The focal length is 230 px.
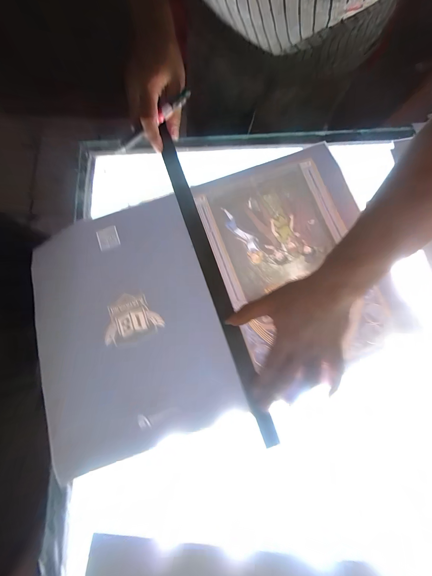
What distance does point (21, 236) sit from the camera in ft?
2.692

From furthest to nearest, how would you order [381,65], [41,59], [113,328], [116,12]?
[116,12]
[41,59]
[381,65]
[113,328]

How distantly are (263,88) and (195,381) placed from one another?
0.540 meters

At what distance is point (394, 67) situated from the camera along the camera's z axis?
74.0 centimetres

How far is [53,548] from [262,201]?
1.590ft

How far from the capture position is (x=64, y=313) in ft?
1.087

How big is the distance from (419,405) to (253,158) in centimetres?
51.1

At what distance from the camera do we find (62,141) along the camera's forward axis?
1036mm

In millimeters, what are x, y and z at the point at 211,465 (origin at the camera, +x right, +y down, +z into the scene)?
(-8, 298, 380)

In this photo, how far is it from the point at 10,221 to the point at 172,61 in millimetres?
812

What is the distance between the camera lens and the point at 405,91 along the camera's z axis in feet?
2.473

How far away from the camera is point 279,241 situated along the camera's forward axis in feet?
1.041

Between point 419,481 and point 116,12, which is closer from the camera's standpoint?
point 419,481

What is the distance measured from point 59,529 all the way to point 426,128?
58.4 cm

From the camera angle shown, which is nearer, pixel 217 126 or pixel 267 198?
pixel 267 198

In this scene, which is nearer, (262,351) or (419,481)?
(262,351)

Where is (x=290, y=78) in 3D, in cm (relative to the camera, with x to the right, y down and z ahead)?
(13.3, -37.3, 40.5)

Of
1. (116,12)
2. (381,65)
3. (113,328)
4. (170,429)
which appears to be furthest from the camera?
(116,12)

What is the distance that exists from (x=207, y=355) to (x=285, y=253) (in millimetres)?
175

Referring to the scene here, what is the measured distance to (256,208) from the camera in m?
0.326

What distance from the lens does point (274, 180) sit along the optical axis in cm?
33.4

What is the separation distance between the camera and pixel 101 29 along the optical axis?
1.027 meters

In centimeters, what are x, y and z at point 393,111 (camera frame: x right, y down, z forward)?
(62.0, -61.6, 79.3)
